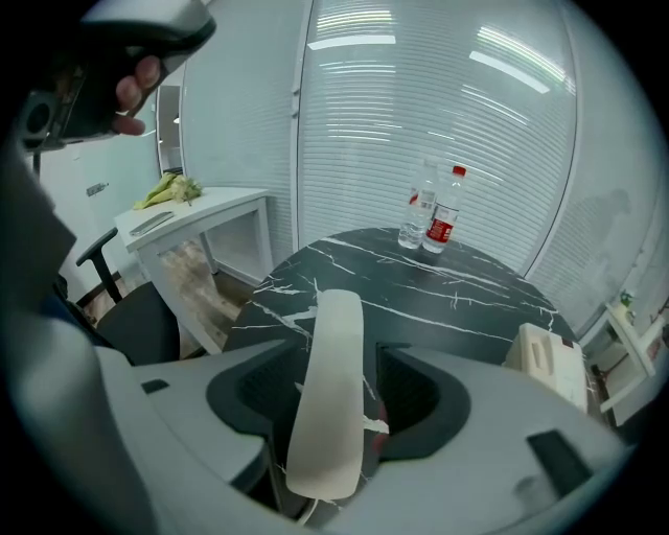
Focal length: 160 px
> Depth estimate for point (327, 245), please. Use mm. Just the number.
357
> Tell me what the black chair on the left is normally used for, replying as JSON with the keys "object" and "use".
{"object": "black chair", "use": "sitting on"}
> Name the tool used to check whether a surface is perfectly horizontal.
A spirit level
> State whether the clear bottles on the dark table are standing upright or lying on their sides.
The bottles are standing upright.
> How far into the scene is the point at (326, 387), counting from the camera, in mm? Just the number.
117
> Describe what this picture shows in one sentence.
A wide-angle view over a gripper shows a dark, white-veined table with two clear bottles and a pale boxy object, with a white side table, a black chair and glass panels with blinds around it.
